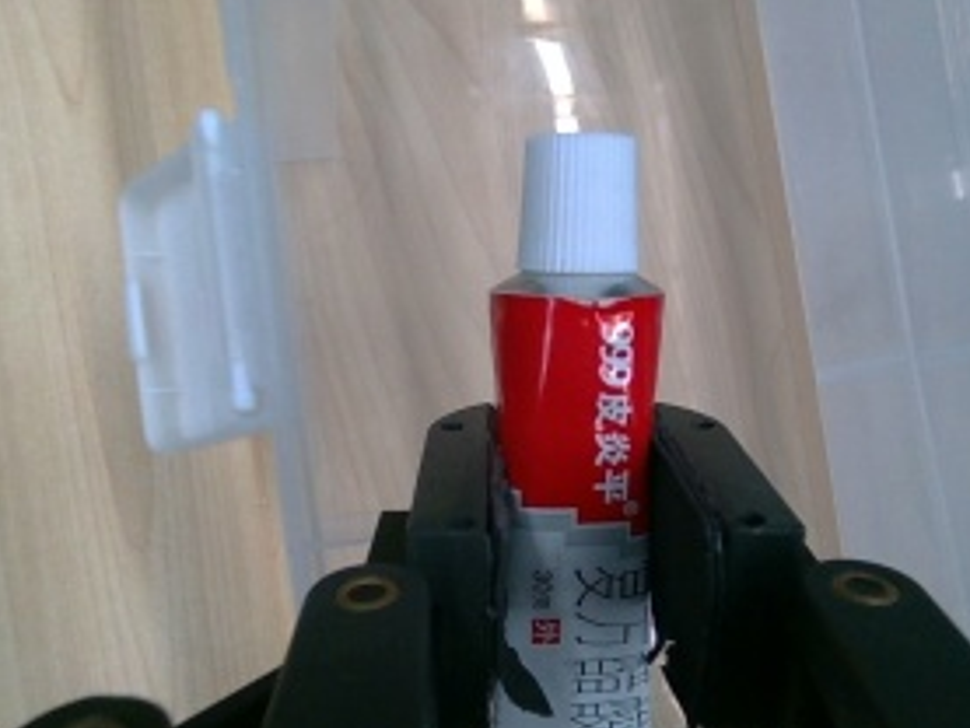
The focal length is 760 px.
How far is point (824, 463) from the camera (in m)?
0.286
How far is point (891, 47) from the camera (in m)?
0.307
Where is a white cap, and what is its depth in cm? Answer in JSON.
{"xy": [579, 201], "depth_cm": 8.9}
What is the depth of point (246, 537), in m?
0.242
